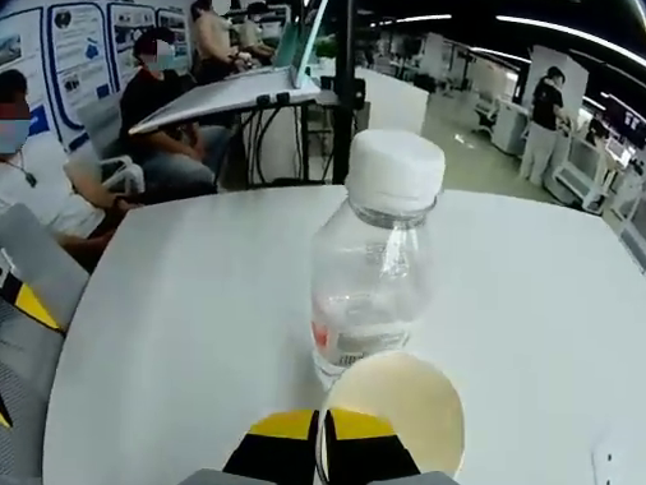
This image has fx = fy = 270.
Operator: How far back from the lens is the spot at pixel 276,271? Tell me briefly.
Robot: 10.8 inches or so.
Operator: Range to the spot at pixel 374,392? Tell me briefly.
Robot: Roughly 4.4 inches.
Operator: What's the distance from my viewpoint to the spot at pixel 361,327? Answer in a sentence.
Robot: I'd estimate 4.3 inches.
